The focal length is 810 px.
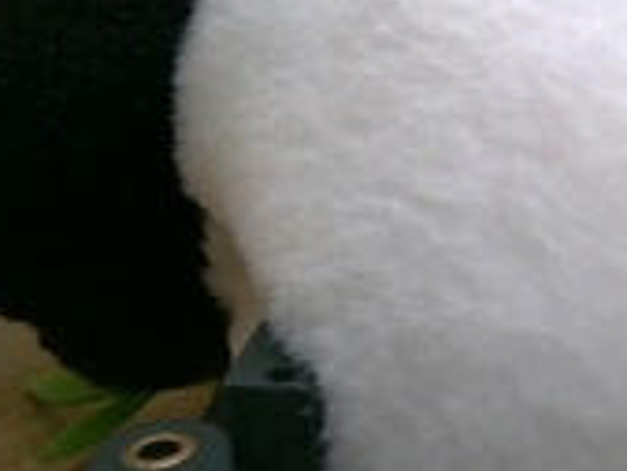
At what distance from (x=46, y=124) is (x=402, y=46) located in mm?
42

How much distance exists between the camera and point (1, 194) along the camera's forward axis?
9.9 centimetres

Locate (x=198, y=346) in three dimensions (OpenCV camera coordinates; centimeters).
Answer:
(-1.5, 1.5, 11.5)

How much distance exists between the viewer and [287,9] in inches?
3.25

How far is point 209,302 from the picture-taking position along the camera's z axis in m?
0.106

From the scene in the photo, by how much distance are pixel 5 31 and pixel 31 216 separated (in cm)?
2.0

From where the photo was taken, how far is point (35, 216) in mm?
100

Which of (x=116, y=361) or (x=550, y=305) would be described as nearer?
(x=550, y=305)

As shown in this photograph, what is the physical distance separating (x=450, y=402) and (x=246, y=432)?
0.063 feet

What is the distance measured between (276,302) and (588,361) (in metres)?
0.031

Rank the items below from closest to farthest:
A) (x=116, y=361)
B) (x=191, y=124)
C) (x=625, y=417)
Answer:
1. (x=625, y=417)
2. (x=191, y=124)
3. (x=116, y=361)

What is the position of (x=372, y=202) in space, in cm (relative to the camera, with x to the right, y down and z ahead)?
(0.6, -0.3, 7.6)

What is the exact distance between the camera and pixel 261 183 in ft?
0.271

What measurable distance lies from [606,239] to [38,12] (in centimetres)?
6.5

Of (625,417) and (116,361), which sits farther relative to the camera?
(116,361)

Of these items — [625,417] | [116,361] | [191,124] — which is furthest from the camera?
[116,361]

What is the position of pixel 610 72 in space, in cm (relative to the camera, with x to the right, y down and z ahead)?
(2.6, -1.5, 6.8)

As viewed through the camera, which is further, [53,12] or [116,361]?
[116,361]

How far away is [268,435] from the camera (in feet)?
0.251

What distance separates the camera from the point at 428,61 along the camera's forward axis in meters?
0.074

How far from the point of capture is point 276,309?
0.268 feet

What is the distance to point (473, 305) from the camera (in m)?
0.071

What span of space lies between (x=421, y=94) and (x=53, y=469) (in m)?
0.149
